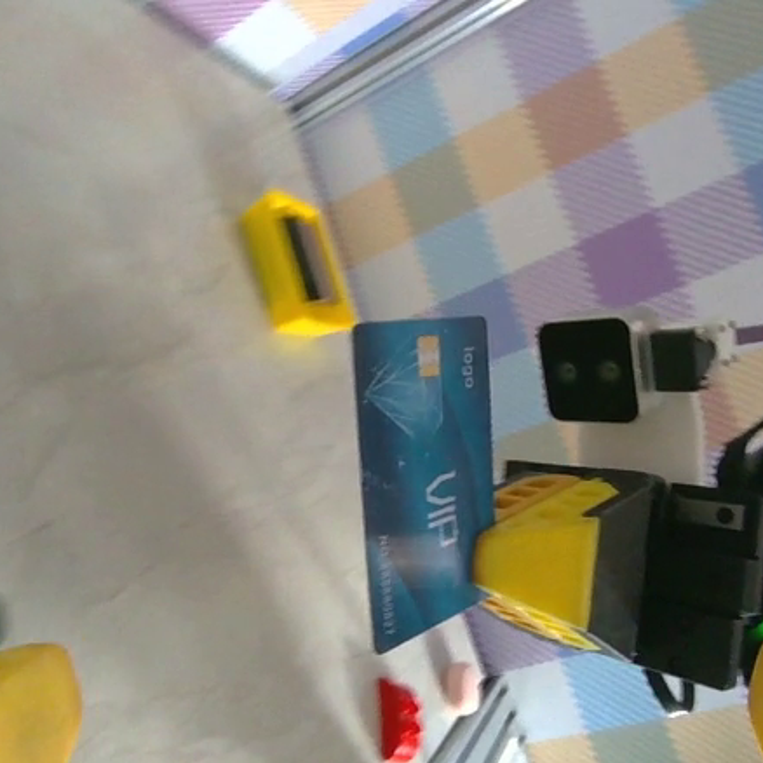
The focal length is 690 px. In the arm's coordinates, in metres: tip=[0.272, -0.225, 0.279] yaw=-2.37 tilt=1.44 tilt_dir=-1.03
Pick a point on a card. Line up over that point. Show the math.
Card: at (420, 497)
Going straight down, the gripper lands: left of the image
Gap right in the image ≈ 0.043 m
Gap up in the image ≈ 0.077 m
Image right, in the arm's axes = (cos(yaw), sin(yaw)) = (cos(-2.37), sin(-2.37)) = (-0.717, -0.697)
Image up, in the arm's axes = (-sin(yaw), cos(yaw)) = (0.697, -0.717)
Move = gap right × image right + gap up × image up = 0.043 × (-0.717, -0.697) + 0.077 × (0.697, -0.717) = (0.023, -0.085) m
Target = tip + move = (0.272, -0.225) + (0.023, -0.085) = (0.295, -0.310) m
Length of the move = √(0.023² + (-0.085)²) = 0.088 m
Lined up to begin with (within 0.02 m)? 0.088 ≥ 0.02, so no
